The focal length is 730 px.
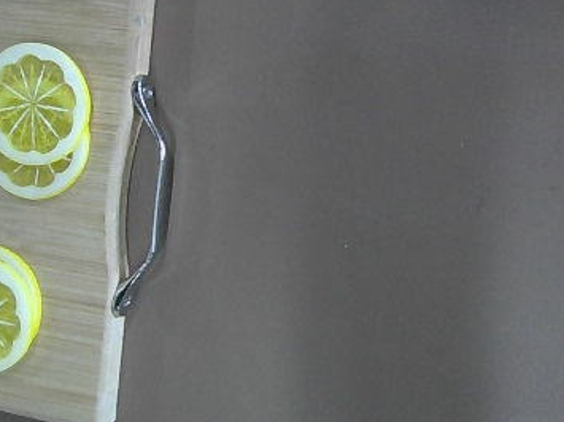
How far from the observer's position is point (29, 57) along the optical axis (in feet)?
1.176

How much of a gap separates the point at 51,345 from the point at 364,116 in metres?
0.193

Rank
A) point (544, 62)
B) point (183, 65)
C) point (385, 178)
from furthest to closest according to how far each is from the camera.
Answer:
point (183, 65) > point (385, 178) > point (544, 62)

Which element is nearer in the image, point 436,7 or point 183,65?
point 436,7

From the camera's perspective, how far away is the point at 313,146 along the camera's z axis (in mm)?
345

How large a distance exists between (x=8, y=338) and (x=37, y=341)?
0.013 m

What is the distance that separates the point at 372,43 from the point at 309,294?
122 millimetres

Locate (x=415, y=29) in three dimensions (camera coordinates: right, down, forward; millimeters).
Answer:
(60, -82, 325)

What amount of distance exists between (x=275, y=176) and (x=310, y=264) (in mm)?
45

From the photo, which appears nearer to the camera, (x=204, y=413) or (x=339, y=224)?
(x=339, y=224)

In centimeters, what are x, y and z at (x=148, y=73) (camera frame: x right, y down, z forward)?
(-6.6, -6.8, 36.5)

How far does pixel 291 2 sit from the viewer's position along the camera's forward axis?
34.0cm

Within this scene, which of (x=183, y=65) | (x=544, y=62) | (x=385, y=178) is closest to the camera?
(x=544, y=62)

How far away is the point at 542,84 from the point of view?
311 millimetres

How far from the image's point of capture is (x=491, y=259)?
12.89 inches

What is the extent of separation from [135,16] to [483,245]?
0.638ft

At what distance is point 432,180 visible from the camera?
13.02 inches

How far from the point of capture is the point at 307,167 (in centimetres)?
34.8

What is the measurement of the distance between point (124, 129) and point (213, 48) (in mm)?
58

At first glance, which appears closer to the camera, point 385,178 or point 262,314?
point 385,178

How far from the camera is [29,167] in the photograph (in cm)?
36.8

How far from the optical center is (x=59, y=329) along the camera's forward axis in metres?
0.378

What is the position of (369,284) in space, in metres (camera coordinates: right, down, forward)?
(0.041, 0.035, 0.346)
